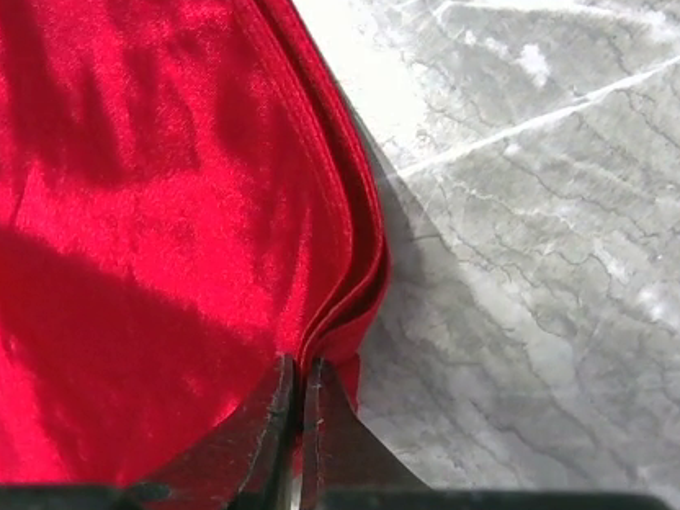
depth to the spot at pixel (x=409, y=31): 15.6 cm
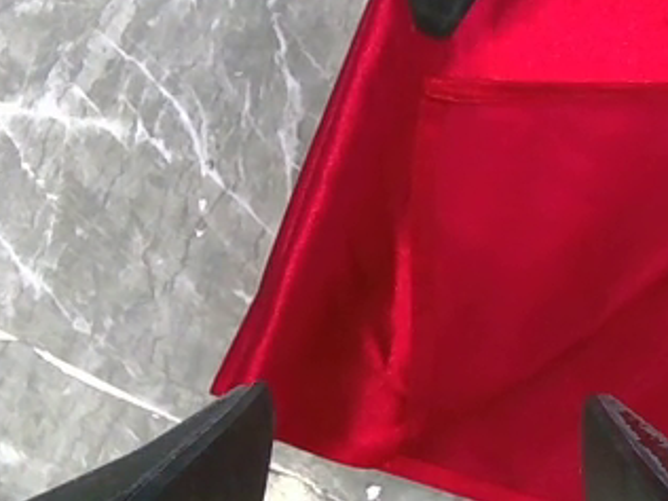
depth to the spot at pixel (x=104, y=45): 35.8 cm
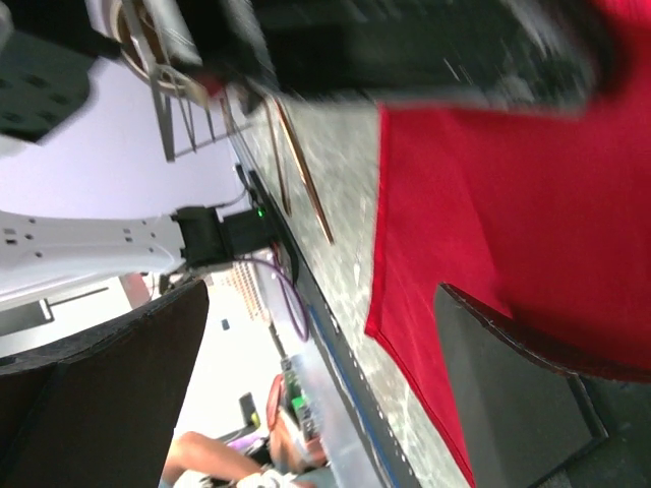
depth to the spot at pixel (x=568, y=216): 10.9 cm
